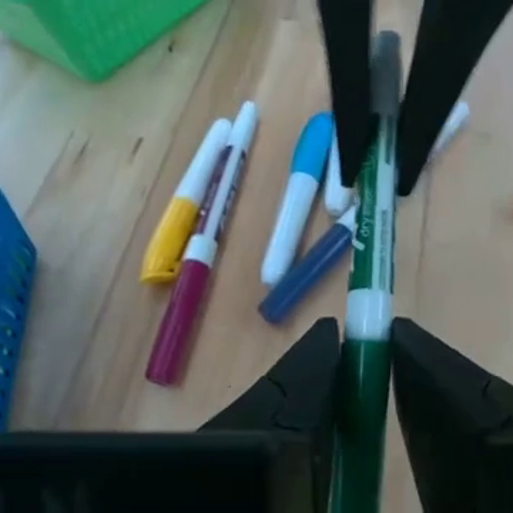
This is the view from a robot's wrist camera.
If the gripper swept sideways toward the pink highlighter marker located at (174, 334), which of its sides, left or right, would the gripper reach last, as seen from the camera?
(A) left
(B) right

A

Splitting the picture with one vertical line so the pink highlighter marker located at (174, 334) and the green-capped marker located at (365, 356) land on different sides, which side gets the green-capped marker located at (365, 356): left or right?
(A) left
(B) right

B

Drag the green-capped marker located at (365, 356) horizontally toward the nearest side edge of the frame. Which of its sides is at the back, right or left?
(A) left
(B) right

A

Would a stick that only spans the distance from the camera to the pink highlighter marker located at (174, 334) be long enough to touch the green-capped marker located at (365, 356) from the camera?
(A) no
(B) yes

B

